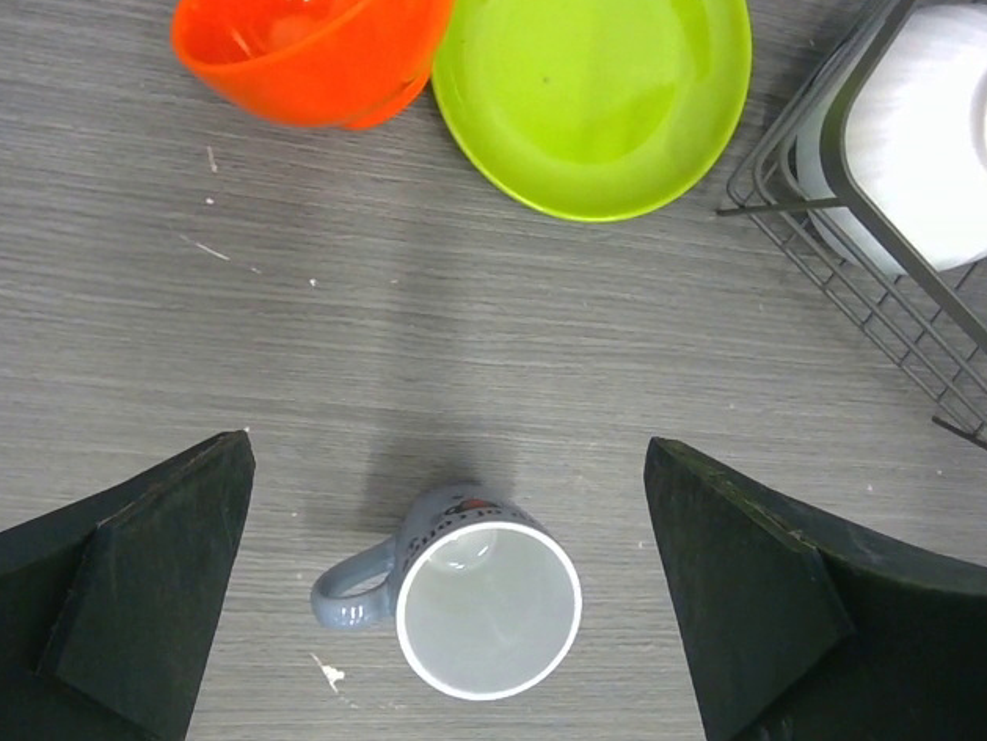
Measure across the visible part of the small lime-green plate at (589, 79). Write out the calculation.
Physical size ≈ 14.2 cm
Edge pixels: (440, 105), (742, 105)
Size in pixels = 742 − 440 = 302 px
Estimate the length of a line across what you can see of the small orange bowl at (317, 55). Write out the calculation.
Physical size ≈ 8.8 cm
Edge pixels: (179, 58), (432, 58)
Size in pixels = 432 − 179 = 253 px
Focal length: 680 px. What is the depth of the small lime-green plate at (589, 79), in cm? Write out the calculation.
Distance = focal length × physical size / size in pixels = 680 × 14.2 / 302 = 32.0 cm
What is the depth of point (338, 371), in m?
0.31
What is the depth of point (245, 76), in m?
0.22
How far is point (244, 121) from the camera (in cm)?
29.3
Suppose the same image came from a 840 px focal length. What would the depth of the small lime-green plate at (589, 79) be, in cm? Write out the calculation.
Distance = focal length × physical size / size in pixels = 840 × 14.2 / 302 = 39.5 cm
